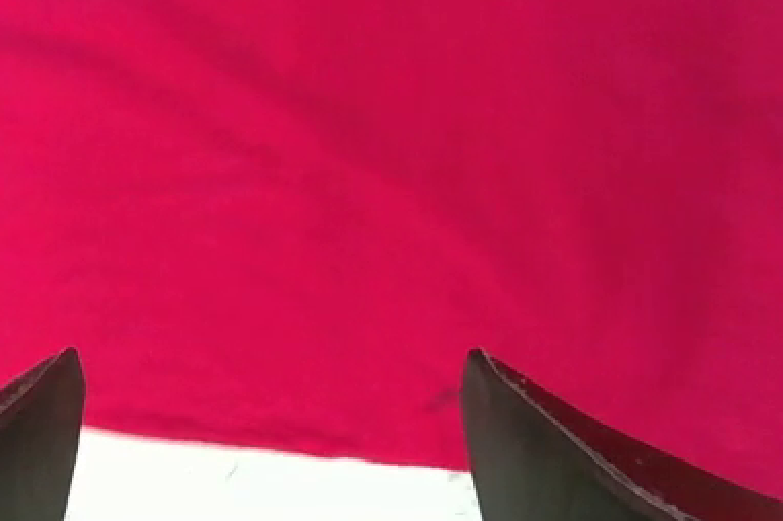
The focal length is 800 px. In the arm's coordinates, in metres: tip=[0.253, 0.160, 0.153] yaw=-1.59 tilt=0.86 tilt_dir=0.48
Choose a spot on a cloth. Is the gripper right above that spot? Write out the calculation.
Cloth: pixel (271, 91)
Where the gripper would land: (478, 268)
Offset right in the picture ≈ -0.080 m
Offset up in the picture ≈ 0.062 m
Picture right, in the arm's axes = (cos(yaw), sin(yaw)) = (cos(-1.59), sin(-1.59)) = (-0.019, -1.000)
Picture up, in the arm's axes = (-sin(yaw), cos(yaw)) = (1.000, -0.019)
Move = offset right · picture right + offset up · picture up = -0.080 · (-0.019, -1.000) + 0.062 · (1.000, -0.019) = (0.064, 0.079) m
New position = tip + move = (0.253, 0.160) + (0.064, 0.079) = (0.317, 0.239) m
Distance to move = √(0.064² + 0.079²) = 0.102 m
Lined up (within 0.02 m)? 0.102 ≥ 0.02, so no
